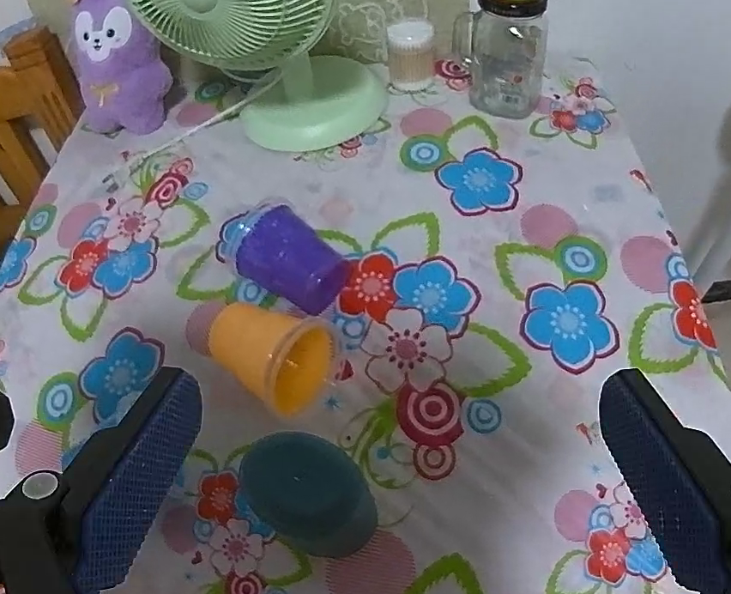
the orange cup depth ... 0.338 m
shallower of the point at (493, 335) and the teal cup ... the teal cup
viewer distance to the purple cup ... 0.401 m
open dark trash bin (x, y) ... can't see any open dark trash bin
